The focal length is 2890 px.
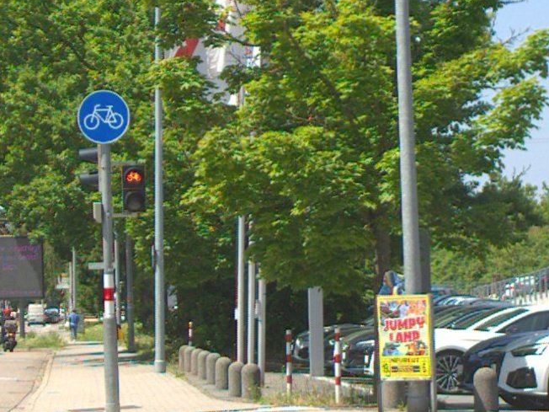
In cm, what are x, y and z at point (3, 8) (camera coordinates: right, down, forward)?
(-614, -444, 6531)

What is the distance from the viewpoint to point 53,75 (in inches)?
2490

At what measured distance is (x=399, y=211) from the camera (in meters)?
35.0

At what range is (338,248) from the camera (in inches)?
1309

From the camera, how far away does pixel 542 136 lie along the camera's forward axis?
107 feet

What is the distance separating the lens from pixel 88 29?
6552 centimetres

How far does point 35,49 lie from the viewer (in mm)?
65618

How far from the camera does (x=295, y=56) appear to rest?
3613cm

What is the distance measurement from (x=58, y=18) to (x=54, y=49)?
731mm

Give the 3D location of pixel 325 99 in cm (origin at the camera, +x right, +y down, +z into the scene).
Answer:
(59, -123, 3388)

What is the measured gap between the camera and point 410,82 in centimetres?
3345

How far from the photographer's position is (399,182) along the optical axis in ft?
108

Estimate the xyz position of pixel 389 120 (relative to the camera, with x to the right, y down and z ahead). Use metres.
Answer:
(1.43, -1.05, 36.33)
